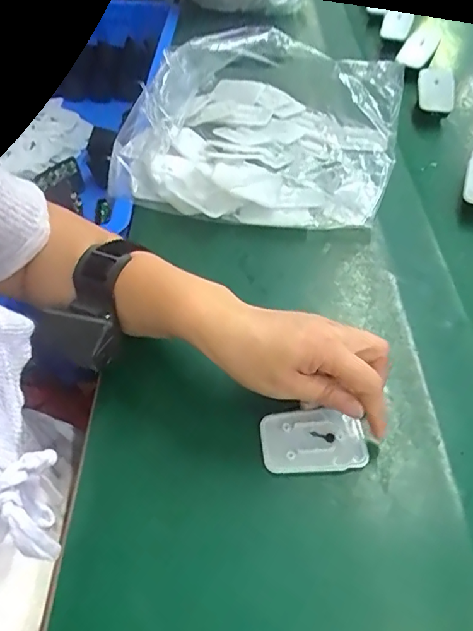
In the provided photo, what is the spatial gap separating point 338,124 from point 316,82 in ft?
0.212

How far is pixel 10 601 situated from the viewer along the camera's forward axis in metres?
0.290

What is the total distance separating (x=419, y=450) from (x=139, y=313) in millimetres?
210

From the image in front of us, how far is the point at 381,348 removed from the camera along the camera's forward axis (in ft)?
1.089

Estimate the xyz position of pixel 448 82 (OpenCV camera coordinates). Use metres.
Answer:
(0.240, -0.264, 0.567)

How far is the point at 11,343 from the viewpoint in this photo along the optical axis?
0.273 metres

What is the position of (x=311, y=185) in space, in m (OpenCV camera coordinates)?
(0.075, -0.129, 0.497)

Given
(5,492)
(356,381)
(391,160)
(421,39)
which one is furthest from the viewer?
(421,39)

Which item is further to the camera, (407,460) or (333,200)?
(333,200)

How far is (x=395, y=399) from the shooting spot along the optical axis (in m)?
0.364

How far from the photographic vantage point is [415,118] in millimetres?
592

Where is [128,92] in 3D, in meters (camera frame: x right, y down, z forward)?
(-0.179, -0.368, 0.826)

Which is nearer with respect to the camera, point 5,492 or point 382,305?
point 5,492

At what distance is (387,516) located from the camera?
0.314 metres

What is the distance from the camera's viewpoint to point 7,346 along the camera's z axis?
10.67 inches

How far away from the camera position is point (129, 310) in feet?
1.127

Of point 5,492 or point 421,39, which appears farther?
point 421,39

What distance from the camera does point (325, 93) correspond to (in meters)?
0.575

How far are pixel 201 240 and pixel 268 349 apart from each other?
0.214m

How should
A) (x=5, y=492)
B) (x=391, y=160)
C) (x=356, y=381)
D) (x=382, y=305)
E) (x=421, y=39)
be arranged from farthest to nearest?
(x=421, y=39), (x=391, y=160), (x=382, y=305), (x=356, y=381), (x=5, y=492)

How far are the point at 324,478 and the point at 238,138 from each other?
384 mm

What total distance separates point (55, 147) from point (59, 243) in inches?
18.17

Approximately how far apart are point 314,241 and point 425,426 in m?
0.203
